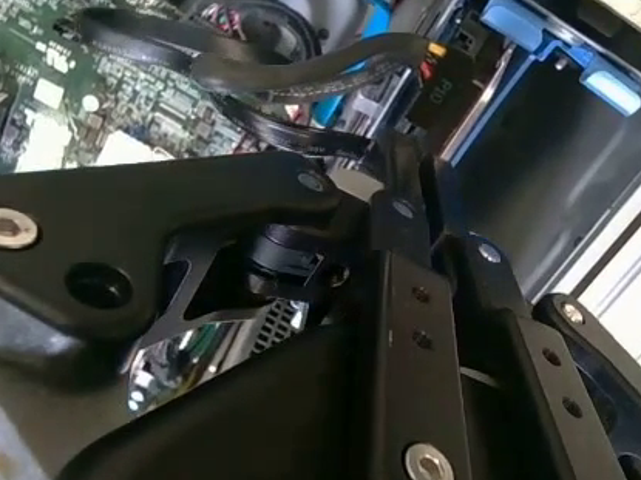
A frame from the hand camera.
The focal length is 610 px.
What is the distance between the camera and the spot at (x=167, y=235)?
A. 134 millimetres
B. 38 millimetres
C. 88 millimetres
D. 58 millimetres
C
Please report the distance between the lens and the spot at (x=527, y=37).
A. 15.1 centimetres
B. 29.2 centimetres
A
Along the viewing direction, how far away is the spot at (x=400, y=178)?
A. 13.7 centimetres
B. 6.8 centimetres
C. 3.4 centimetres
A
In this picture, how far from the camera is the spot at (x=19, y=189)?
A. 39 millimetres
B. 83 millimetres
B
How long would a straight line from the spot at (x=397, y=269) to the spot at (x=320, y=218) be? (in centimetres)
2.0 centimetres
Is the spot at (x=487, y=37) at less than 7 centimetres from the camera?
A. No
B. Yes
A
